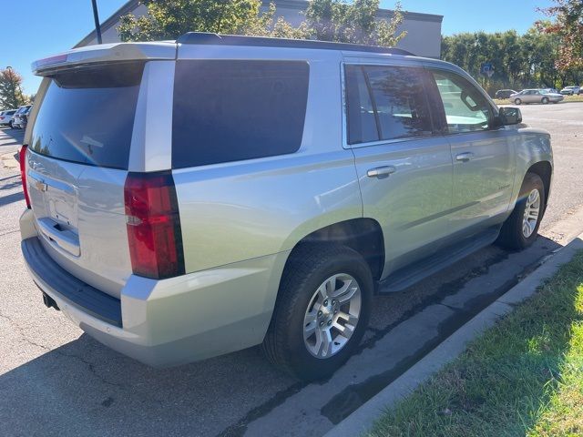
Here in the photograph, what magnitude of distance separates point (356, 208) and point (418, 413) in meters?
1.24

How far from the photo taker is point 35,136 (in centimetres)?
339

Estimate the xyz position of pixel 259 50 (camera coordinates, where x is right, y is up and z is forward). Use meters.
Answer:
(-0.18, 0.95, 2.72)

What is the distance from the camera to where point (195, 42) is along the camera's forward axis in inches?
97.3

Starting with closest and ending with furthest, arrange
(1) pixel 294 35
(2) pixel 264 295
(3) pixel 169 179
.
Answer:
(3) pixel 169 179
(2) pixel 264 295
(1) pixel 294 35

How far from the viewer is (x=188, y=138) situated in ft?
7.77

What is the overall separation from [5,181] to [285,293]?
11.5m

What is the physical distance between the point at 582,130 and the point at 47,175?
18.6 m

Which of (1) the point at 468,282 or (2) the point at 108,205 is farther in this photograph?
(1) the point at 468,282

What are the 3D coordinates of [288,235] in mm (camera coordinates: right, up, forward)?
(-18, -93, 2666)

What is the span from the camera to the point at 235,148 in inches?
100

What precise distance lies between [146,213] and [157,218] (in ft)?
0.18

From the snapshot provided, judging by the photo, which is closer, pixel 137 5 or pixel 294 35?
pixel 294 35

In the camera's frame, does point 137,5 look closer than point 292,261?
No

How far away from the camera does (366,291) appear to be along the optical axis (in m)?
3.30

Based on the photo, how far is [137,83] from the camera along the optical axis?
238 cm

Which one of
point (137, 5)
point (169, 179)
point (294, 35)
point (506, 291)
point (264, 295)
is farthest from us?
point (137, 5)

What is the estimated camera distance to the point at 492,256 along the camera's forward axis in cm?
524

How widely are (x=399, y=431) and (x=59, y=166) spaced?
7.70 feet

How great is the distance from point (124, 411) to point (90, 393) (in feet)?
1.07

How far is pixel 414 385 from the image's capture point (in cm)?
280

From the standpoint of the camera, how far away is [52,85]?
3176 millimetres

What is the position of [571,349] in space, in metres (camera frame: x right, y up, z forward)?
(1.72, -0.80, 2.95)
